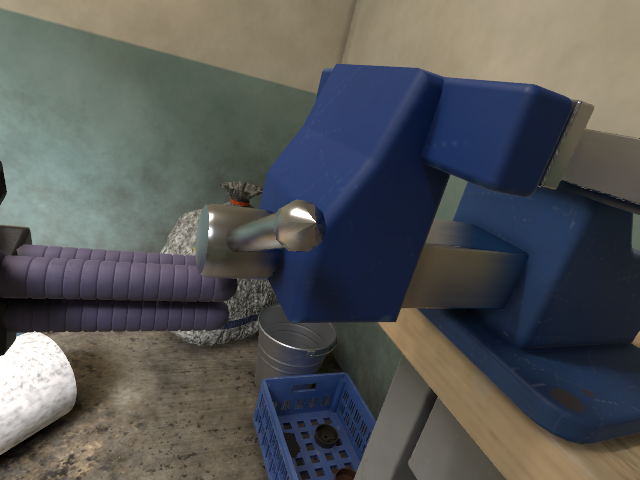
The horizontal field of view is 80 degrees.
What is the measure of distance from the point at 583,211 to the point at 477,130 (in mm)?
104

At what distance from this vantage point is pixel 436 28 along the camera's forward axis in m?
1.21

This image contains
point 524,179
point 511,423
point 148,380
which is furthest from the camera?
point 148,380

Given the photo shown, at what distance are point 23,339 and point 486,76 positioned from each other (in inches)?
54.31

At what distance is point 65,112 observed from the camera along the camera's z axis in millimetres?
1505

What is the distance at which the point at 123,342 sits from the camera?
140.4cm

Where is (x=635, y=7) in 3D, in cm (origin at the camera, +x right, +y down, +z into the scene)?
(58.3, -42.9, 70.8)

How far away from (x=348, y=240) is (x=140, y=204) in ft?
5.97

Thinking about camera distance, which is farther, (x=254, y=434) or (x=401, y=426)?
(x=254, y=434)

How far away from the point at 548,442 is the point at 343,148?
155mm

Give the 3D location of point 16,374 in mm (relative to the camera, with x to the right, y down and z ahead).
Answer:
(-707, 313, 893)

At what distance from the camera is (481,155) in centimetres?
10.5

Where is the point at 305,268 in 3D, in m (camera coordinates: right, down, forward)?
(-0.005, 0.010, 0.135)

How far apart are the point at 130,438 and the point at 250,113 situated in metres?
1.34

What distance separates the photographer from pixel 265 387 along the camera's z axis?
1136mm

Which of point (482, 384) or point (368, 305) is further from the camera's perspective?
point (482, 384)

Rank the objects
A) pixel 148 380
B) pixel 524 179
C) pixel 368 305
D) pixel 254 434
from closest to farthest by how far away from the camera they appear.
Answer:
pixel 524 179
pixel 368 305
pixel 254 434
pixel 148 380

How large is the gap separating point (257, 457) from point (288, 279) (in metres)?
1.15

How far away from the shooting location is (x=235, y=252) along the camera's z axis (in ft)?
0.47

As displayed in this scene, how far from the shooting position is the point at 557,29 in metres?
0.84

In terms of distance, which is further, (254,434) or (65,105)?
(65,105)

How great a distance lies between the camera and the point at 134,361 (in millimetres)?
1332

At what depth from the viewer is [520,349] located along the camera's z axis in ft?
0.66
